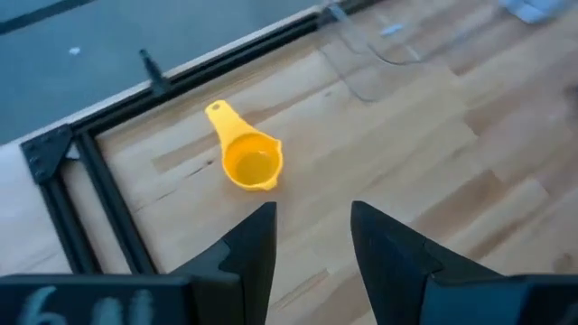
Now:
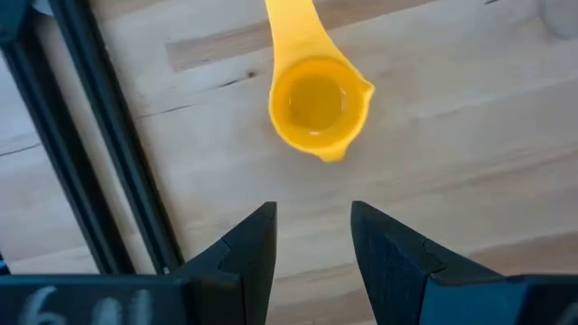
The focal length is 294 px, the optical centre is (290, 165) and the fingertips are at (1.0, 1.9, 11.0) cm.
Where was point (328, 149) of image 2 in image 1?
[267, 181]
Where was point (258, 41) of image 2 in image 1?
[210, 143]
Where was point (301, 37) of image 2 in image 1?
[233, 125]
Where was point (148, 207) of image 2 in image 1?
[146, 268]
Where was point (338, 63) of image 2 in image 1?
[257, 135]
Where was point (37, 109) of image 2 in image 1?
[63, 227]
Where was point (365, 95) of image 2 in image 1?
[277, 147]
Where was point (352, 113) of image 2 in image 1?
[274, 158]
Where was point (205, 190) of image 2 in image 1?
[189, 248]
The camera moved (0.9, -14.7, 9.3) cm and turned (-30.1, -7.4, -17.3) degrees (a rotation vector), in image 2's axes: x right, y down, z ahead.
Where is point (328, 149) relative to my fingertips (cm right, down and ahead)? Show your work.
Same point in image 1: (267, 181)
Lens distortion: small
Corrected for the turn = (267, 181) rotated by (30.1, 7.4, 17.3) degrees = (326, 15)
Disparity in y = 15 - 149 = -134 px
Pixels from centre = 15 - 165 = -150 px
Depth = (focal length * move down - pixels from centre * move ahead) / disparity = (294 * (-14.7) - (-150) * 9.3) / (-134) = (-4321.8 - (-1395)) / (-134) = -2926.8 / (-134) = 21.8 cm
Right of the camera = (x - centre x) * depth / focal length = (328 - 290) * 21.8 / 294 = 2.8 cm
Down from the camera = (y - centre y) * depth / focal length = (149 - 165) * 21.8 / 294 = -1.2 cm
From the fingertips = (right, down, depth) - fingertips = (2.8, -1.2, 21.8) - (1.0, 1.9, 11.0) = (1.8, -3.1, 10.8) cm
Would the fingertips close on that exact spot? no
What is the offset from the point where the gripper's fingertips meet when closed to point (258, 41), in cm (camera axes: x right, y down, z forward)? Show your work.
Same point in image 1: (210, 143)
Lens distortion: small
Corrected for the turn = (210, 143) rotated by (30.1, 7.4, 17.3) degrees = (275, -54)
Disparity in y = -54 - 41 = -95 px
Pixels from centre = -54 - 165 = -219 px
Depth = (focal length * move down - pixels from centre * move ahead) / disparity = (294 * (-14.7) - (-219) * 9.3) / (-95) = (-4321.8 - (-2036.7)) / (-95) = -2285.1 / (-95) = 24.1 cm
Right of the camera = (x - centre x) * depth / focal length = (258 - 290) * 24.1 / 294 = -2.6 cm
Down from the camera = (y - centre y) * depth / focal length = (41 - 165) * 24.1 / 294 = -10.2 cm
From the fingertips = (right, down, depth) - fingertips = (-2.6, -10.2, 24.1) - (1.0, 1.9, 11.0) = (-3.6, -12.1, 13.1) cm
Would the fingertips close on that exact spot? no
